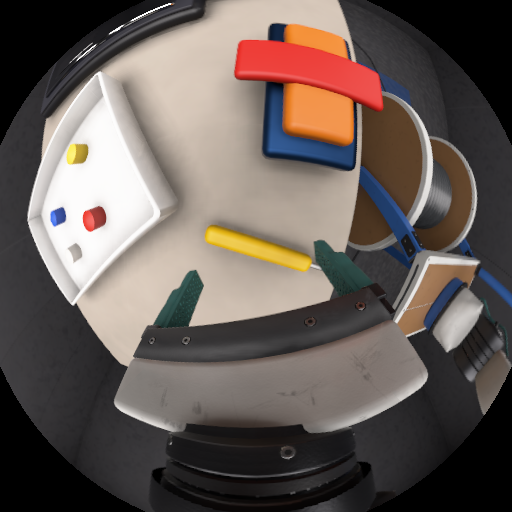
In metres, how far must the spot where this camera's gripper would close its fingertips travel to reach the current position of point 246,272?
0.066

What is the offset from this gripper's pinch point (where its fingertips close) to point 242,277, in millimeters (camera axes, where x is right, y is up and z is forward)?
(-17, -20, 67)

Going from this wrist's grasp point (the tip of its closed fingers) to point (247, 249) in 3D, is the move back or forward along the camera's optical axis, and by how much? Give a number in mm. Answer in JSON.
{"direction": "forward", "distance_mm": 28}

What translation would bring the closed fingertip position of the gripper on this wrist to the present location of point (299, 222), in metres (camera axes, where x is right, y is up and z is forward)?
(0.051, 0.047, 0.036)

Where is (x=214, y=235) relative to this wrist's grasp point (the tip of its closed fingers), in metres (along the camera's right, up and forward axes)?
(-0.043, 0.030, 0.020)

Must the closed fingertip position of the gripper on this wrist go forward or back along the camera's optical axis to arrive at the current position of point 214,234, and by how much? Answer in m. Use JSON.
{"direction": "forward", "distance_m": 0.020}

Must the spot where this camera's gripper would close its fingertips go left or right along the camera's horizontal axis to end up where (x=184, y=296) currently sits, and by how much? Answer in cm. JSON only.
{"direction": "left", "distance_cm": 5.5}

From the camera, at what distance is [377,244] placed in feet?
1.251

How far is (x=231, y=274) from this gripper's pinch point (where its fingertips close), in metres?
0.074

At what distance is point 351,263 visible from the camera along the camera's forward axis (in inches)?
3.88

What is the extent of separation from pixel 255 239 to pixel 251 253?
16 millimetres

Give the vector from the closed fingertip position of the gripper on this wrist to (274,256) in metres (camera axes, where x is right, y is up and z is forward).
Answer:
(0.021, 0.008, 0.032)

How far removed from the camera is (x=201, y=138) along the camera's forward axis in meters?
0.143

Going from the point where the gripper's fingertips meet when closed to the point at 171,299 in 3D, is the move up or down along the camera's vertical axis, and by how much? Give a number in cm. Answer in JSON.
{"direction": "down", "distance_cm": 2.5}

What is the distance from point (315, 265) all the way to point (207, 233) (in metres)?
0.134

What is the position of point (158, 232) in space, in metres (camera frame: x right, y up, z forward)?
(-0.125, 0.030, 0.189)

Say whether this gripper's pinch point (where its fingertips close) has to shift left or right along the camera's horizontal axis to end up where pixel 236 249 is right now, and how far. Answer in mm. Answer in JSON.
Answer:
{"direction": "left", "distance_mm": 20}

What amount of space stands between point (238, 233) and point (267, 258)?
42mm

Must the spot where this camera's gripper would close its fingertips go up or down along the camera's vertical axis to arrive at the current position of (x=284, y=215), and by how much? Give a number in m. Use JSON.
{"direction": "up", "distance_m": 0.054}

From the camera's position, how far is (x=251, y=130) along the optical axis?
0.142 meters
